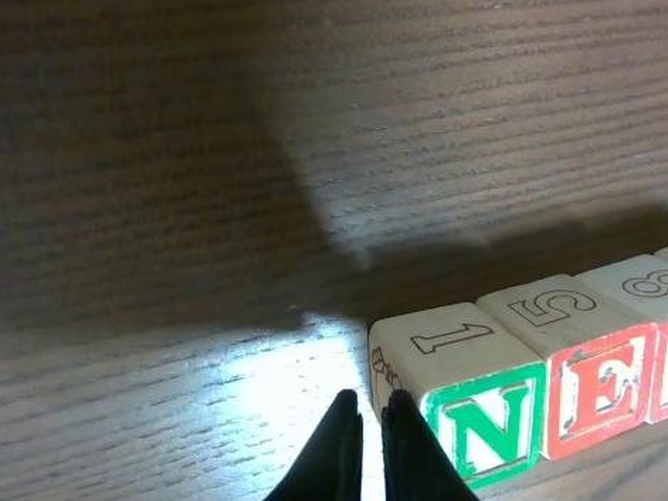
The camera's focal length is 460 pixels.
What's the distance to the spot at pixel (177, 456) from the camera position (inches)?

4.4 in

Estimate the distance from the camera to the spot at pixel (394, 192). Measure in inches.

4.1 in

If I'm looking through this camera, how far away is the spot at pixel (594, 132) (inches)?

4.5 in

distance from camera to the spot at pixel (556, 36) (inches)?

4.0 in

